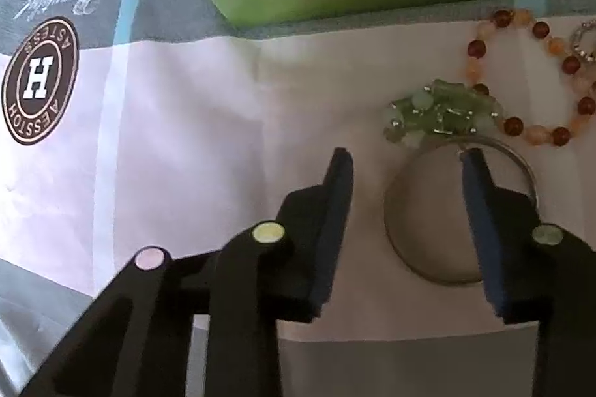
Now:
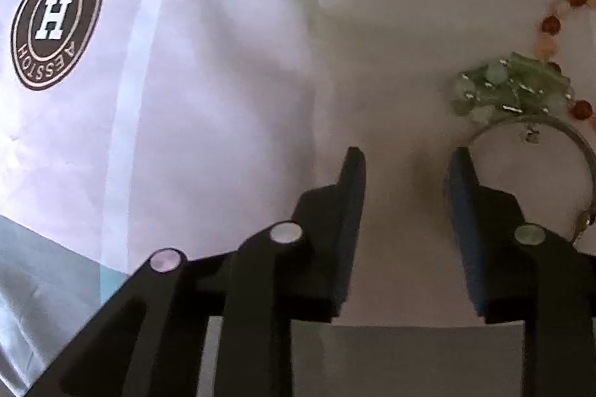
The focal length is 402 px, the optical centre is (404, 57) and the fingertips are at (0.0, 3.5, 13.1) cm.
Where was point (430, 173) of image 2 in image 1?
[369, 198]
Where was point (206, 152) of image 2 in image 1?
[174, 192]
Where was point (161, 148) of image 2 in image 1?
[137, 190]
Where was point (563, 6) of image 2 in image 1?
[488, 28]
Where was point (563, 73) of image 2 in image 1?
[490, 94]
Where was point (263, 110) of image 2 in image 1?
[218, 151]
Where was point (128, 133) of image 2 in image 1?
[108, 178]
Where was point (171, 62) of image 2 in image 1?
[139, 113]
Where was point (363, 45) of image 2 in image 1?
[301, 86]
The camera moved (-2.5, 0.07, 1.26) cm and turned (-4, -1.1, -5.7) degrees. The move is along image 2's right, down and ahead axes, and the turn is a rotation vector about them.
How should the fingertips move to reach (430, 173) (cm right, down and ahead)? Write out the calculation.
Match in image 1: (369, 198)
Lens distortion: small
Without the rotation = (369, 198) rotated by (4, 1.1, 5.7) degrees = (365, 163)
Disparity in x = 365 − 430 = -65 px
Pixels from centre = 365 − 404 = -39 px
Depth = (focal length × move right − pixels from centre × move ahead) ÷ disparity = (402 × (-2.5) − (-39) × 1.26) ÷ (-65) = (-1005 − (-49.14)) ÷ (-65) = -955.86 ÷ (-65) = 14.7 cm
Right of the camera ≈ 1.0 cm
Down from the camera ≈ 4.4 cm
Offset = (right, down, depth) − fingertips = (1.0, 4.4, 14.7) − (0.0, 3.5, 13.1) = (1.0, 0.9, 1.6) cm
If I closed now, would that point be between the fingertips? maybe
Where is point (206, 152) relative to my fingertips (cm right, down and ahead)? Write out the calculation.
Match in image 1: (174, 192)
Lens distortion: too large to triangulate
Depth by eye ≈ 14.2 cm
Right of the camera ≈ -7.9 cm
Down from the camera ≈ 3.8 cm
Offset = (right, down, depth) − fingertips = (-7.9, 3.8, 14.2) − (0.0, 3.5, 13.1) = (-7.9, 0.3, 1.1) cm
If I closed now, would that point be between the fingertips? no
